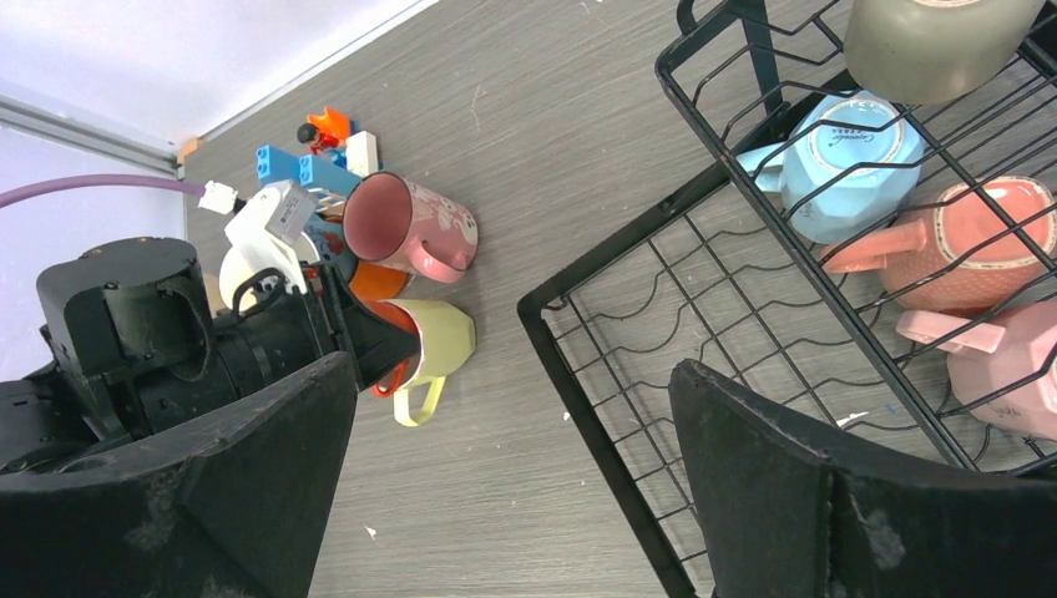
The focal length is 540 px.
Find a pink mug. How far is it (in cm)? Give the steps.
Pixel: (409, 227)
Edge pixels: (346, 202), (472, 259)
Size in pixels = sqrt((472 - 346)^2 + (259 - 202)^2) = 138 px
Real size ≈ 13.5 cm
Depth = focal length * real size / size in pixels = 540 * 13.5 / 138 = 52.8 cm
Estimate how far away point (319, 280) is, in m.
0.366
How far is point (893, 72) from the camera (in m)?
0.227
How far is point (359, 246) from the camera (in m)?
0.509
